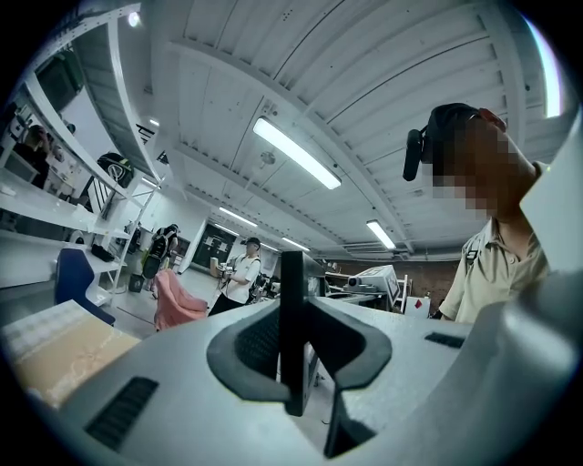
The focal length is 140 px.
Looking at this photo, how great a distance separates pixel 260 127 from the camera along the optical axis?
3.971 ft

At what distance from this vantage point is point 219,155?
7.350 feet

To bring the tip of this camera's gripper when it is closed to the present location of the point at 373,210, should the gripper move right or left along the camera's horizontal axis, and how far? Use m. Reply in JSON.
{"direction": "right", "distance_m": 1.519}

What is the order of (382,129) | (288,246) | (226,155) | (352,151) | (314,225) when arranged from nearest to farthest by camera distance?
(382,129), (352,151), (226,155), (314,225), (288,246)

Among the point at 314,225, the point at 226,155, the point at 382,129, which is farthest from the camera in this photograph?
the point at 314,225

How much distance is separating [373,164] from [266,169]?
173.2cm

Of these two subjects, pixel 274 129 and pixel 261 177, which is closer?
pixel 274 129

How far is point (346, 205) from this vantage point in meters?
2.53

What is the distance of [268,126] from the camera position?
3.891ft

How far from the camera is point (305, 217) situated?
3439mm

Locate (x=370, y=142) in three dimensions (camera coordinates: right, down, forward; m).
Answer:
(0.940, -1.080, 1.366)

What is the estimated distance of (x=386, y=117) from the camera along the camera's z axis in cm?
103.0

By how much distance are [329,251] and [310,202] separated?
6.890 ft

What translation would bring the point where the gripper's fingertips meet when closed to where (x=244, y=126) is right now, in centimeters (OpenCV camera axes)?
(-67.9, -152.7, 149.8)

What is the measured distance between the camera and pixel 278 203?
3105mm

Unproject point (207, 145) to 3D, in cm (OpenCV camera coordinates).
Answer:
(-155.5, -158.4, 204.3)

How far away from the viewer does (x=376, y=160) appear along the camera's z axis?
1546 mm

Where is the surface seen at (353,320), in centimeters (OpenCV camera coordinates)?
(3.6, 5.2, 6.8)

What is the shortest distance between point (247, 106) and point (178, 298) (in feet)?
8.48

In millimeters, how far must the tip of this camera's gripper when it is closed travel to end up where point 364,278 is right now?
203

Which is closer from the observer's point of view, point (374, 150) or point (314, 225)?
point (374, 150)

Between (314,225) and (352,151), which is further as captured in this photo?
(314,225)

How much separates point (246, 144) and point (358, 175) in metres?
1.75

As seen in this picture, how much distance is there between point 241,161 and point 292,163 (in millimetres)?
989

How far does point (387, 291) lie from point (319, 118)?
1780 millimetres

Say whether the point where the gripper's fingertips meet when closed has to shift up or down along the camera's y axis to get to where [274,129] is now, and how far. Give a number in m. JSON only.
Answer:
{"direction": "up", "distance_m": 1.086}

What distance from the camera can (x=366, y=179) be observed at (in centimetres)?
173.4
